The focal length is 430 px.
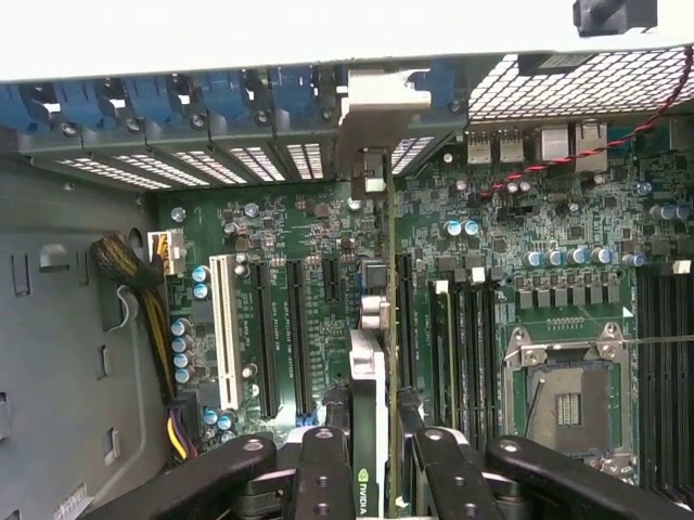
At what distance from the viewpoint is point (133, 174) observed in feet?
0.598

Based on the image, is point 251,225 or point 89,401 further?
point 251,225

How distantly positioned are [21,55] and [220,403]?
196 mm

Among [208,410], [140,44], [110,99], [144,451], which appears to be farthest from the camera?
[208,410]

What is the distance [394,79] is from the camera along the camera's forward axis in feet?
0.360

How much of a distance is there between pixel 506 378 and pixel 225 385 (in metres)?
0.162

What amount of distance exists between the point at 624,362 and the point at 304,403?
0.626 ft

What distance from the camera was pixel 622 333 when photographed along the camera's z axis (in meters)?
0.252

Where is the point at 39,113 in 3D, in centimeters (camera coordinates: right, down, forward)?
(-9.1, -4.5, 12.6)

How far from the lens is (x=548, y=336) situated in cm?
25.0

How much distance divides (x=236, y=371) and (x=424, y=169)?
155 mm

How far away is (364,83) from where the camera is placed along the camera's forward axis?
10.9 centimetres

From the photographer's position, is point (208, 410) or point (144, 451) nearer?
point (144, 451)

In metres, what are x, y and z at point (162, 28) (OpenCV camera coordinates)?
(-0.040, -0.052, 0.092)

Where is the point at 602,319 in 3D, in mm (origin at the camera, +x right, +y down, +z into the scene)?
(152, 32, 251)

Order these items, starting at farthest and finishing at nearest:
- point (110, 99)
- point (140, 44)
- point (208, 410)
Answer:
point (208, 410) > point (110, 99) > point (140, 44)

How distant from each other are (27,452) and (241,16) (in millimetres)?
150

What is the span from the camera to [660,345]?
248 mm

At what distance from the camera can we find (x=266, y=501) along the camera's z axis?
0.094m

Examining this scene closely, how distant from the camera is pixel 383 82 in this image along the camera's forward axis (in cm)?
10.9

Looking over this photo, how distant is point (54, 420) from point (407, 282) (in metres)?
0.171

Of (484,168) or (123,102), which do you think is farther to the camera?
(484,168)

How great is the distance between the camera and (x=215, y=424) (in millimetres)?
245
